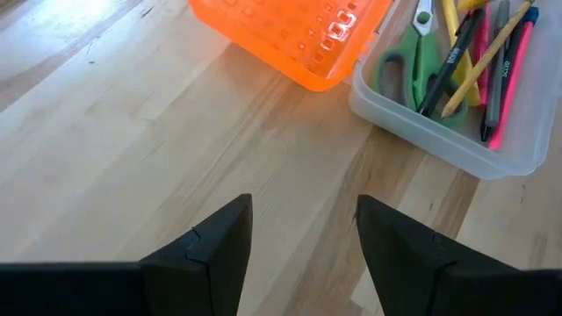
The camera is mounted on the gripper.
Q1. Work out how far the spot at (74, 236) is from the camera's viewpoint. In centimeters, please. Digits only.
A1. 17

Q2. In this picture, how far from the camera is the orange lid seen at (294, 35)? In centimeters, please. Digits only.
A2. 24

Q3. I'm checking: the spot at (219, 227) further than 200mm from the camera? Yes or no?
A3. No.

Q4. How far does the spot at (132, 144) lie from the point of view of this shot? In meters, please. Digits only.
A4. 0.20

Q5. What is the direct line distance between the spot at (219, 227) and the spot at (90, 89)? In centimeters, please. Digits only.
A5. 19

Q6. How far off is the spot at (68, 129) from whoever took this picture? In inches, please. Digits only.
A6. 8

